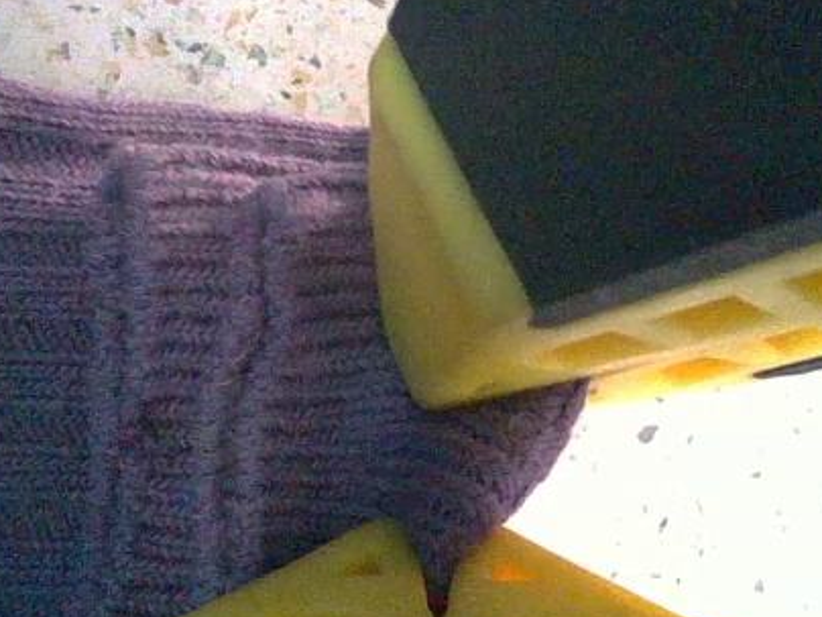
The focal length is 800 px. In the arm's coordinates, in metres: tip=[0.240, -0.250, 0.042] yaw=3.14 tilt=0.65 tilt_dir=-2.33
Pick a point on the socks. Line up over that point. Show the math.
Socks: pixel (21, 408)
Spot straight below the gripper: (342, 503)
Gap right in the picture ~ -0.044 m
Gap up in the picture ~ 0.019 m
Picture right, in the arm's axes = (cos(yaw), sin(yaw)) = (cos(3.14), sin(3.14)) = (-1.000, 0.002)
Picture up, in the arm's axes = (-sin(yaw), cos(yaw)) = (-0.002, -1.000)
Move = gap right * picture right + gap up * picture up = -0.044 * (-1.000, 0.002) + 0.019 * (-0.002, -1.000) = (0.044, -0.019) m
New position = tip + move = (0.240, -0.250) + (0.044, -0.019) = (0.284, -0.269) m
Length of the move = sqrt(0.044**2 + (-0.019)**2) = 0.048 m
Lined up before the move (within 0.02 m)? 0.048 >= 0.02, so no
